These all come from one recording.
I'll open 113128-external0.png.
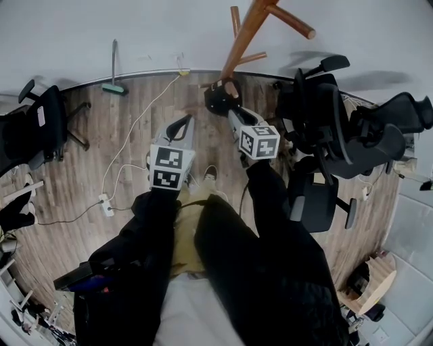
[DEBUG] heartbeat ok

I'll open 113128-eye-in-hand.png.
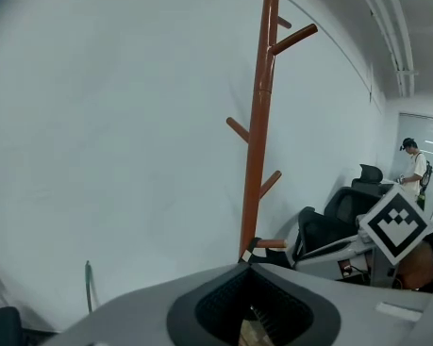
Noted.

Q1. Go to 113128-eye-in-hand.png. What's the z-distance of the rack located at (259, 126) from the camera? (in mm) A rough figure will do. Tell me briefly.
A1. 247mm from the camera.

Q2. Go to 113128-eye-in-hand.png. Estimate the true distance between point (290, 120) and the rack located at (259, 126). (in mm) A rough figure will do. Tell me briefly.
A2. Close to 577mm.

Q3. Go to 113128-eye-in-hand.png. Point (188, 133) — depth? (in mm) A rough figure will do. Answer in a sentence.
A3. I'd say 539mm.

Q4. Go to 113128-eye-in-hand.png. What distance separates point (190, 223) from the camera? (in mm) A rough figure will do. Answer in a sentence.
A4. It's 609mm away.

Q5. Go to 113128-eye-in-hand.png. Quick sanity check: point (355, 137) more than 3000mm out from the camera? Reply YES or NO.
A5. NO

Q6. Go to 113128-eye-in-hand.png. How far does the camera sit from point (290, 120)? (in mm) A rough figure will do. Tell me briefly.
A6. Estimated at 688mm.

